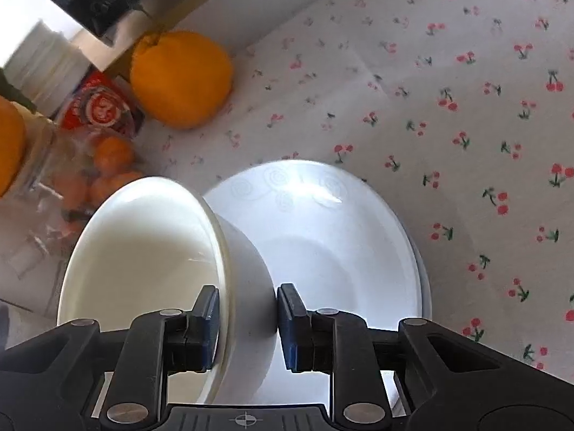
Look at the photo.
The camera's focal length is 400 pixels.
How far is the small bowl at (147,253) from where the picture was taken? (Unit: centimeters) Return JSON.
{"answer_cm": 17.6}

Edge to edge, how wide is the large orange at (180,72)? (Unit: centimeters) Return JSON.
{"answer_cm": 9.4}

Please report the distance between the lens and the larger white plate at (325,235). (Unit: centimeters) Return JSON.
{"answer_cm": 21.6}

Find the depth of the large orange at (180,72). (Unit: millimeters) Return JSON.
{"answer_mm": 334}

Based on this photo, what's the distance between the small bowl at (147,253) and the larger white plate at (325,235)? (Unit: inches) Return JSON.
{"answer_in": 3.8}

